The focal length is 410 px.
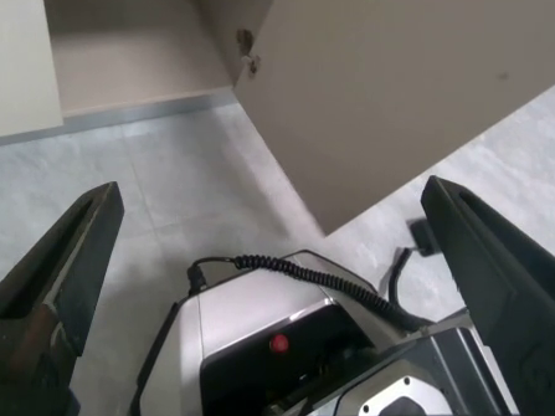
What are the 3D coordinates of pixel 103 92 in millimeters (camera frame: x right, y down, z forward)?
(-317, -211, 714)

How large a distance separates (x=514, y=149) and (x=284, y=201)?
2.670 ft

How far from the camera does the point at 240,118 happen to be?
0.937m

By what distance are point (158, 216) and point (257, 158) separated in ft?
0.887

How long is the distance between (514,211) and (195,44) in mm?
979

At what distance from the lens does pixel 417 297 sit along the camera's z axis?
38.55 inches

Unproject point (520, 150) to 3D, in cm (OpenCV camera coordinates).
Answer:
(75.4, -17.8, 131.4)

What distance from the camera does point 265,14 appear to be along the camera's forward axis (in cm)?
69.2

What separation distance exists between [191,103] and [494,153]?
0.942 m

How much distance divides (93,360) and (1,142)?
1.424 feet

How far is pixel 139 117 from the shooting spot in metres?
0.807

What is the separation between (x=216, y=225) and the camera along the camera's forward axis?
874mm

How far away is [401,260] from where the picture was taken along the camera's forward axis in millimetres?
997

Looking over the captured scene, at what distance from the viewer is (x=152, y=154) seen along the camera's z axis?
32.59 inches

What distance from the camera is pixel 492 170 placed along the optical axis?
1.235 meters

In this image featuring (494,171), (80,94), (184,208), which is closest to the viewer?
(80,94)

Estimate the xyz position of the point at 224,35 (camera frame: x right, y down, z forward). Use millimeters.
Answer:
(-109, -351, 816)

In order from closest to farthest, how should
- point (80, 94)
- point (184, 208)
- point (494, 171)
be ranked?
point (80, 94) < point (184, 208) < point (494, 171)

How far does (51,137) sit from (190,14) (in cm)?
38.2

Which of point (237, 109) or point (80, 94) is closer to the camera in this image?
point (80, 94)

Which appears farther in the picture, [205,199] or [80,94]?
[205,199]

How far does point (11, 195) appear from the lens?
2.289ft
